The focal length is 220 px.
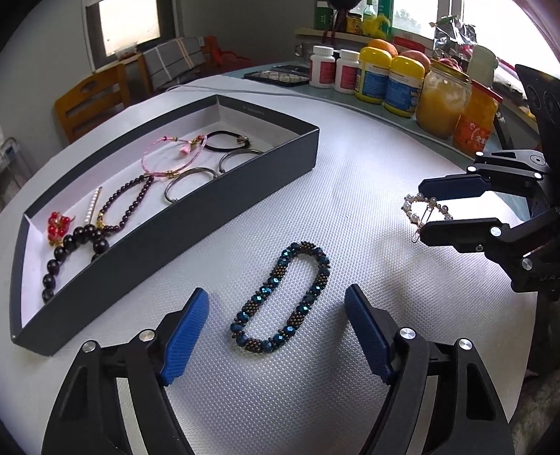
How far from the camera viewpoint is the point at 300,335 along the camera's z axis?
108mm

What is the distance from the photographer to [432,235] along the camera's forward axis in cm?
11.0

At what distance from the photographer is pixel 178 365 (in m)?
0.066

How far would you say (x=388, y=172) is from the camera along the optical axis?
0.654 ft

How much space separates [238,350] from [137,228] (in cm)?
8.4

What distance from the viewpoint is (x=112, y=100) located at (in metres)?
0.709

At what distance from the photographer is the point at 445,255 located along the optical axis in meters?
0.137

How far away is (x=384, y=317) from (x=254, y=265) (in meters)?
0.082

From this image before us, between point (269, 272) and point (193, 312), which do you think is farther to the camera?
point (269, 272)

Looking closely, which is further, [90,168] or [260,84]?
[260,84]

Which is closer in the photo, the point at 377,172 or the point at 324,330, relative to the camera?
the point at 324,330

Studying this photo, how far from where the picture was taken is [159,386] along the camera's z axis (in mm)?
46

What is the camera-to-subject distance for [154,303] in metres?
0.117

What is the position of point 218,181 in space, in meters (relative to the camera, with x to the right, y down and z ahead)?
(-0.037, -0.027, 0.126)

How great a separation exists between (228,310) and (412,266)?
0.124 m

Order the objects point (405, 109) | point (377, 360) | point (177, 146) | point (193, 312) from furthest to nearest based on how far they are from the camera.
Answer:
point (405, 109) > point (177, 146) > point (193, 312) > point (377, 360)

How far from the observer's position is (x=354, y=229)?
15.3 centimetres

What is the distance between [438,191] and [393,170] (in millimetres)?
78

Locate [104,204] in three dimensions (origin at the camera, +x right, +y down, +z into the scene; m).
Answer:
(-0.177, -0.025, 0.172)

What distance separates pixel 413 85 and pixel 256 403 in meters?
0.430

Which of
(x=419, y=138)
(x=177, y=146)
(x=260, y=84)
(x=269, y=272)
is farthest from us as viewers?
(x=260, y=84)

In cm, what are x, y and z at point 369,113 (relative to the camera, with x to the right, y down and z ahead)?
(14.1, -18.0, 29.6)

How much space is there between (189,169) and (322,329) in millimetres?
173
